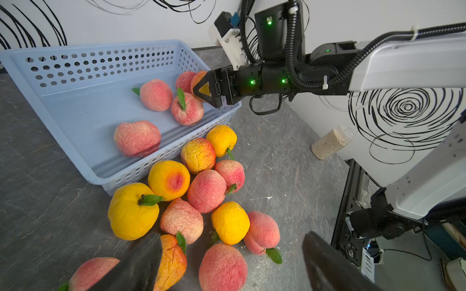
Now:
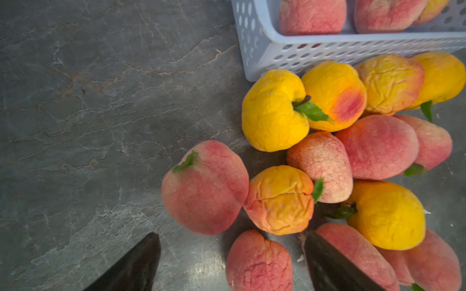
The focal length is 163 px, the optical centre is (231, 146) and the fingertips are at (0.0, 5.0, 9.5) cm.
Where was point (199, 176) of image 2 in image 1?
out of view
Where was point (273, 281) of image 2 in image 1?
out of view
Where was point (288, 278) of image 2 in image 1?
out of view
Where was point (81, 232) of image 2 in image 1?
out of view
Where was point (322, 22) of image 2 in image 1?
[143, 145]
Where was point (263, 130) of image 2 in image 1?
[123, 230]
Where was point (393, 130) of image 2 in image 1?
[204, 180]
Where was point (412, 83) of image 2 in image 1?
[205, 151]
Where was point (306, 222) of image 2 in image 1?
[179, 265]
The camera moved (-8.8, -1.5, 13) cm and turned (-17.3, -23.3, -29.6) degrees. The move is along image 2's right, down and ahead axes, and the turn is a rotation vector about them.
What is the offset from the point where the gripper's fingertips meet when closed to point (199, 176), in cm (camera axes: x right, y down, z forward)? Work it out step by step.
Match in image 1: out of view, so can't triangulate
Depth ≈ 11.8 cm
Right of the camera ≈ -2.3 cm
Down from the camera ≈ 2.0 cm
From the fingertips = (right, down, depth) - fingertips = (-2.3, 2.0, 11.8) - (0.0, 5.0, 9.5) = (-2.3, -3.0, 2.3) cm
Between the fingers? no
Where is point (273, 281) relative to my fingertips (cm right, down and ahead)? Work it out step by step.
Match in image 1: out of view, so can't triangulate
Depth ≈ 13.3 cm
Right of the camera ≈ 3.4 cm
Down from the camera ≈ 10.3 cm
From the fingertips = (right, down, depth) - fingertips = (3.4, 10.3, 13.3) - (0.0, 5.0, 9.5) = (3.4, 5.3, 3.8) cm
Between the fingers? no
